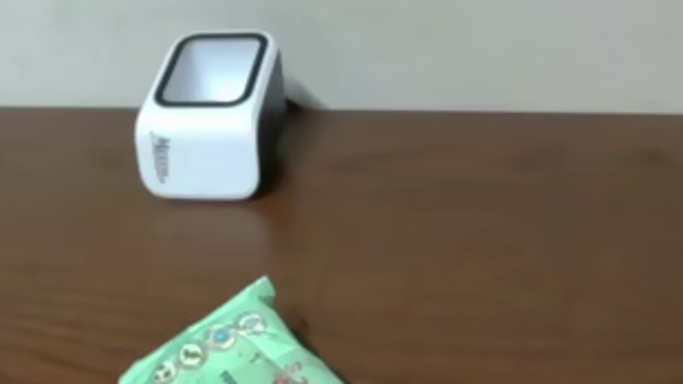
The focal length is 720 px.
lens-to-pixel <296, 186> distance (cm) = 51.5
pixel <67, 281> range from camera (cm) = 43.5
pixel <547, 93> distance from lens (cm) = 58.2
